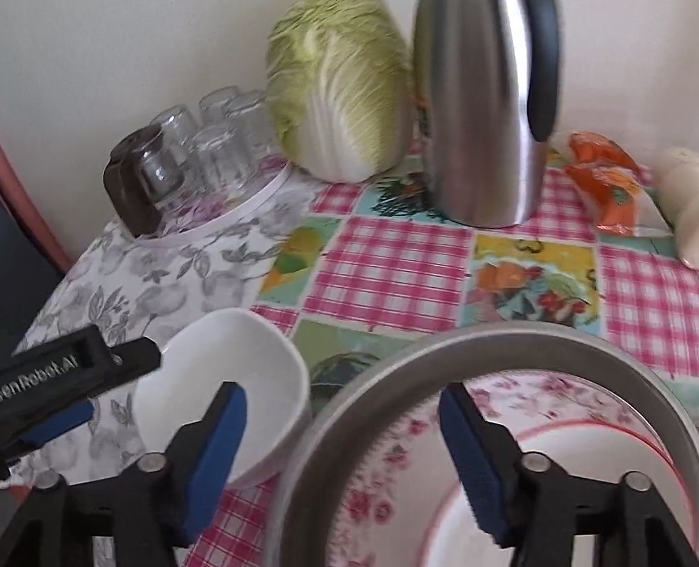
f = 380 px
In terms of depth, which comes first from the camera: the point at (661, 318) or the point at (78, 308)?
The point at (661, 318)
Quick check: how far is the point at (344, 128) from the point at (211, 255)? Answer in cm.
18.9 centimeters
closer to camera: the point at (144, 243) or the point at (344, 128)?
The point at (344, 128)
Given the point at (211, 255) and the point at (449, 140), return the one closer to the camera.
The point at (449, 140)
